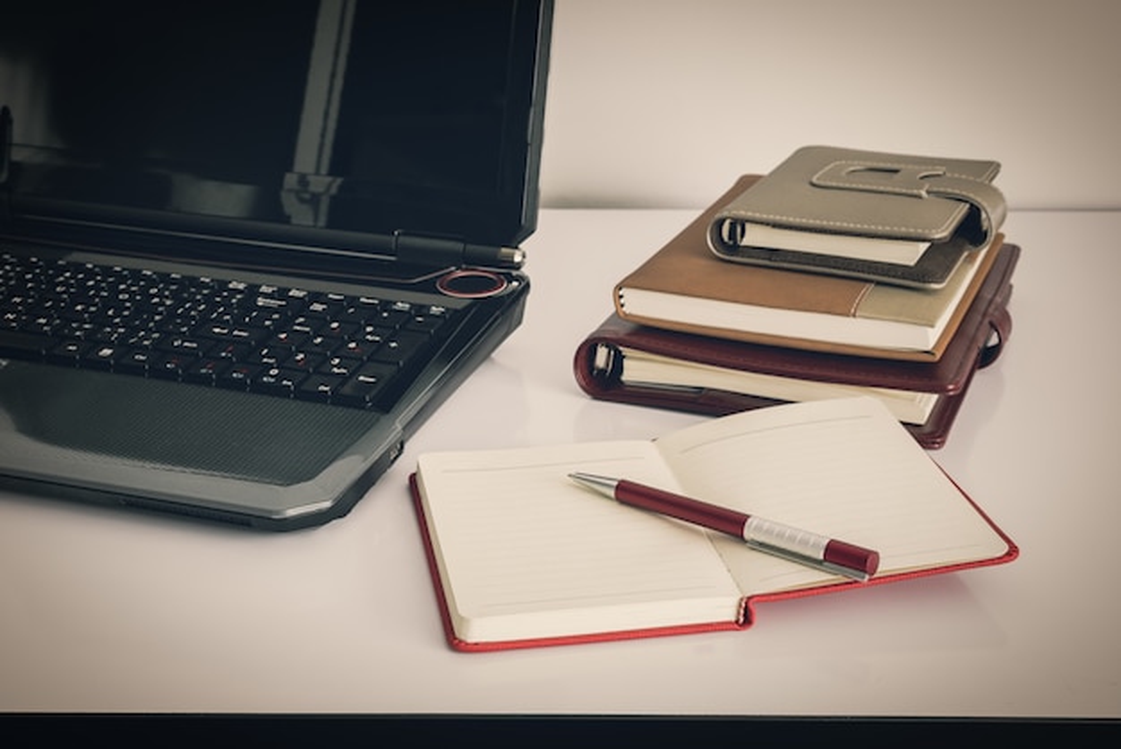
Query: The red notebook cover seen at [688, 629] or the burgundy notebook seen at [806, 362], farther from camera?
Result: The burgundy notebook
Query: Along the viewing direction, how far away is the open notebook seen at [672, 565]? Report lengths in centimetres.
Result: 76.8 cm
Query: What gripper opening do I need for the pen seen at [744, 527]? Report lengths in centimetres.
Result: 0.9 cm
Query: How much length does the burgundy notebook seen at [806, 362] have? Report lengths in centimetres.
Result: 21.0 cm
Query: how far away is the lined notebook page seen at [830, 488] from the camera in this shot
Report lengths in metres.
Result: 0.816 m
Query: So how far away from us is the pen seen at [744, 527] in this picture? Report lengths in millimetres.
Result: 780 mm
